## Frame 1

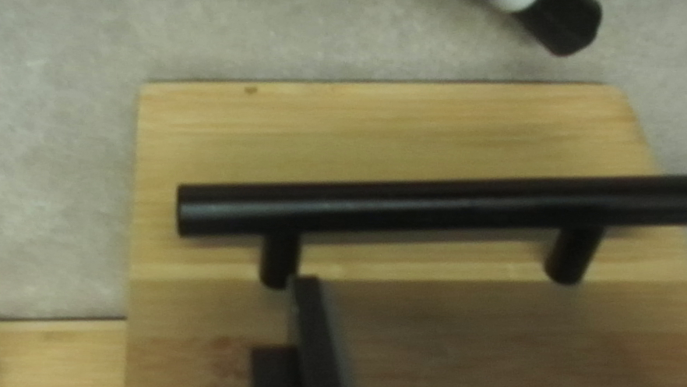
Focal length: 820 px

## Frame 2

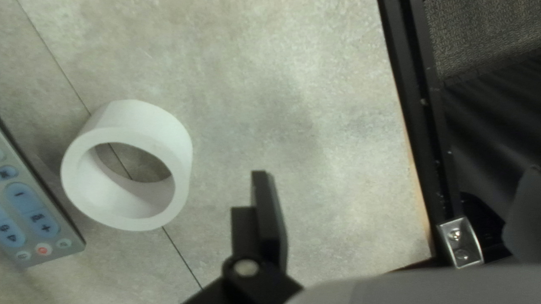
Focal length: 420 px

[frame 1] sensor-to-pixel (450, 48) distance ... 11 inches
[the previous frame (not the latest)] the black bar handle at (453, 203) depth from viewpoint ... 8 inches
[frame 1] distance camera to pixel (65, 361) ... 13 inches
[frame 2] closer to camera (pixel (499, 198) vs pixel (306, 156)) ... pixel (306, 156)
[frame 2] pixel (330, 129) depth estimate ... 10 inches
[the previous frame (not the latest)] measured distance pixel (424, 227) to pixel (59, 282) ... 8 inches
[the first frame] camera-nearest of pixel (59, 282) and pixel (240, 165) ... pixel (240, 165)
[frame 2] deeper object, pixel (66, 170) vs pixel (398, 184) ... pixel (398, 184)
